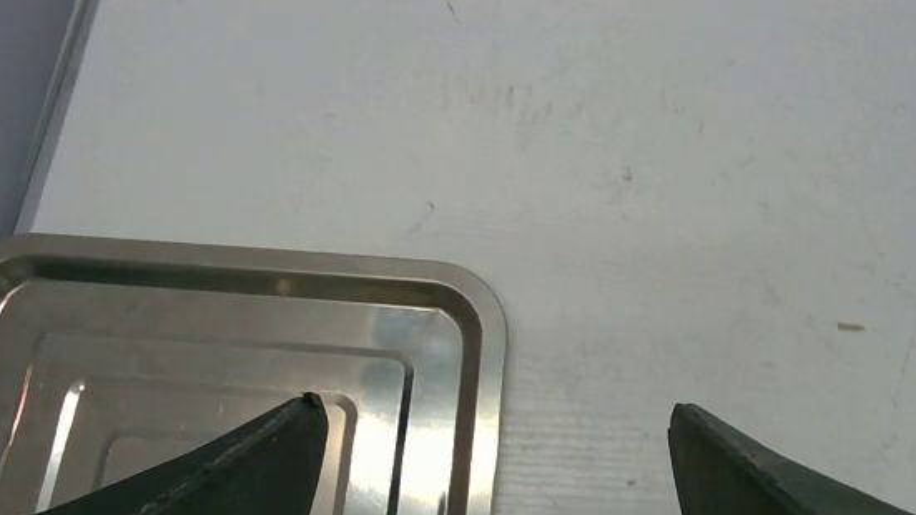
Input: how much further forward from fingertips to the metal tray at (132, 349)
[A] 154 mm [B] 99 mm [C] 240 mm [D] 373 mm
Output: B
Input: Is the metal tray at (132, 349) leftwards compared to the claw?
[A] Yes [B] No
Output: A
